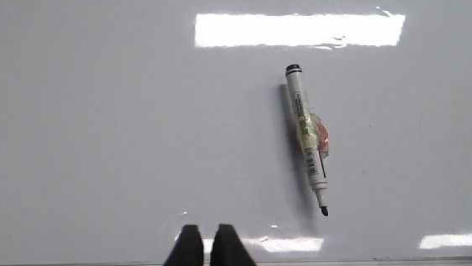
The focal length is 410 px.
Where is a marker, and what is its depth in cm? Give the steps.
Position in the image: (305, 127)
Opposite edges: (291, 64), (325, 215)
Apparent size = sqrt((325 - 291)**2 + (215 - 64)**2) = 155 px
Actual size ~ 13.6 cm
Depth = focal length * actual size / apparent size = 410 * 13.6 / 155 = 36.0 cm
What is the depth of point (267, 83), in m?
0.394
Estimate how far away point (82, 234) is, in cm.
33.3
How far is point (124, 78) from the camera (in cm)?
38.1
